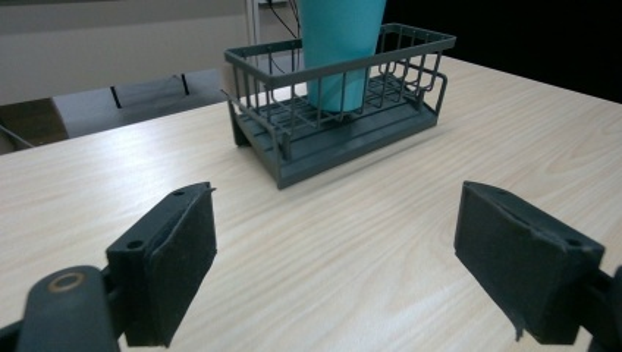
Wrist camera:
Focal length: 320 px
- dist pixel [539, 195] to pixel [13, 141]? (in cm) Format: JSON
- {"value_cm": 198}
- 69 cm — is pixel [13, 141] closer than that to the camera? Format: JSON
- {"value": false}
- Tell me the distance from the viewpoint to pixel [185, 91]. (in cm) Format: JSON
- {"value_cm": 212}
- Pixel [49, 40] and pixel [539, 195]: which one is nearer to the camera? Format: JSON
- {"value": "pixel [539, 195]"}
